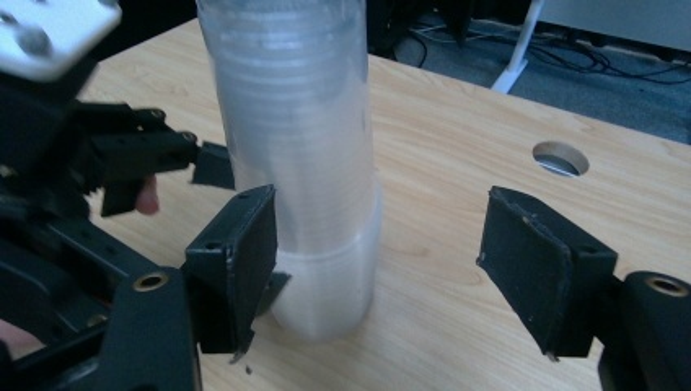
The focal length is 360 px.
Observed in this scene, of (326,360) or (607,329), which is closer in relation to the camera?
(607,329)

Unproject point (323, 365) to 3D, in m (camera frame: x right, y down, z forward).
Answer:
(-0.013, 0.103, 0.212)

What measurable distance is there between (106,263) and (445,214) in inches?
9.38

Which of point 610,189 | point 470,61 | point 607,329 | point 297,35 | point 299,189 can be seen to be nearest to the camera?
point 607,329

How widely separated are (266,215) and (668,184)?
1.244 ft

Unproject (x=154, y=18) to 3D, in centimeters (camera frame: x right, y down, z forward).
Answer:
(-58.1, -53.7, 107.0)

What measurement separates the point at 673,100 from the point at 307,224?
6.351 feet

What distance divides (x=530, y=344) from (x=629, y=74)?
1893 millimetres

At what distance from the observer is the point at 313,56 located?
0.343 ft

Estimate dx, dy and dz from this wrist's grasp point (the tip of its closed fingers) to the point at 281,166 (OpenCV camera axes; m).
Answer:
(-0.031, -0.016, 0.013)

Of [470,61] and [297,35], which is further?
[470,61]

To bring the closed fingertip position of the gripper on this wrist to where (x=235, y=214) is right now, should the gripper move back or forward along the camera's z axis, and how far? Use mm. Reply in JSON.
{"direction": "back", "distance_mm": 32}

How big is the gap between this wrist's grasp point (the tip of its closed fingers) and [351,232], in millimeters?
40

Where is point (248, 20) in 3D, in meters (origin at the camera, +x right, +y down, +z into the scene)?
(-0.027, -0.049, 0.098)

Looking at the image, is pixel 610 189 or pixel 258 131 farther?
pixel 610 189

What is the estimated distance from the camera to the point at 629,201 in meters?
0.30

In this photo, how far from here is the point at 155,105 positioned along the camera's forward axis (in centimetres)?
39.7

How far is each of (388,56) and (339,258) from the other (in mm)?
1716

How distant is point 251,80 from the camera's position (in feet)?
0.35

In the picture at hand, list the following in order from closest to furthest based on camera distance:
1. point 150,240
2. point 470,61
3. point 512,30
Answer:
point 150,240, point 470,61, point 512,30

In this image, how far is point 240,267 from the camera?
0.07 metres

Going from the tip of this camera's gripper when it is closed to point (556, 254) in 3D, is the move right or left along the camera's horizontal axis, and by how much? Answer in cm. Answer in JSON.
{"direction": "right", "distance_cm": 3.3}

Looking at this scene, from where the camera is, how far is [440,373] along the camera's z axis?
0.684 feet

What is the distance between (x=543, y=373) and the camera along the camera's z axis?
208 mm

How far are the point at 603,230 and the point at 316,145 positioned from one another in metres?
0.27

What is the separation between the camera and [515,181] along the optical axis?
315mm

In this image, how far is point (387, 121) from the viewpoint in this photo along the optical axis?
37.6 cm
